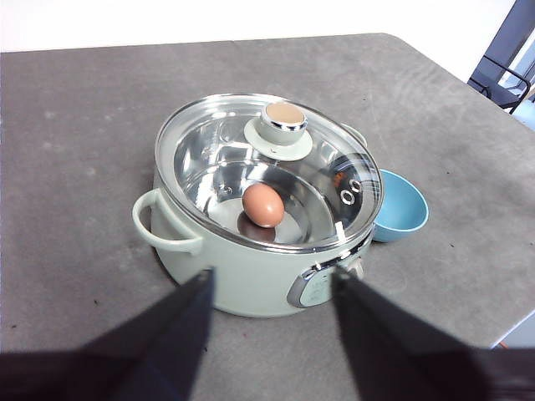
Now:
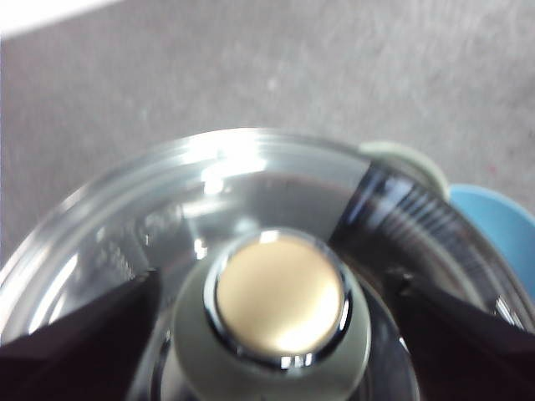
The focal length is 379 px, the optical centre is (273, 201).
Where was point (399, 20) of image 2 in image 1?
[384, 96]
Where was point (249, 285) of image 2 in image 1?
[274, 110]
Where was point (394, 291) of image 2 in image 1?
on the gripper
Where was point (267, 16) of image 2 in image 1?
[299, 73]
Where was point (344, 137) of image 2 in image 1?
hidden
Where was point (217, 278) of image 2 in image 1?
[264, 106]
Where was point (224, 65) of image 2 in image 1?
[265, 91]
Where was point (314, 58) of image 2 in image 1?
[323, 102]
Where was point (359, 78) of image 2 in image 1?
[348, 119]
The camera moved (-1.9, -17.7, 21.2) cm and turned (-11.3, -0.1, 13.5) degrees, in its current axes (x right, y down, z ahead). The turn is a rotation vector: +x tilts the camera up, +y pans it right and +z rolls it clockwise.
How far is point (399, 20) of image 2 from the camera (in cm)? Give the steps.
In image 1: (384, 96)
Lens distortion: small
With the camera's turn undone = (384, 96) rotated by (11.3, 0.1, -13.5) degrees = (355, -16)
Shift in x = 355 - 399 = -44 px
Pixels from centre = 355 - 273 = 82 px
Depth = (focal length · move right - pixels from centre · move ahead) / shift = (379 · (-1.9) - 82 · 21.2) / (-44) = (-720.1 - 1738.4) / (-44) = -2458.5 / (-44) = 55.9 cm
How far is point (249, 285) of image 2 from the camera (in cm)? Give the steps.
In image 1: (274, 110)
Lens distortion: small
With the camera's turn undone = (274, 110) rotated by (11.3, 0.1, -13.5) degrees = (243, 29)
Shift in y = 29 - 285 = -256 px
Pixels from centre = 29 - 201 = -172 px
Depth = (focal length · move down - pixels from centre · move ahead) / shift = (379 · (-17.7) - (-172) · 21.2) / (-256) = (-6708.3 - (-3646.4)) / (-256) = -3061.9 / (-256) = 12.0 cm
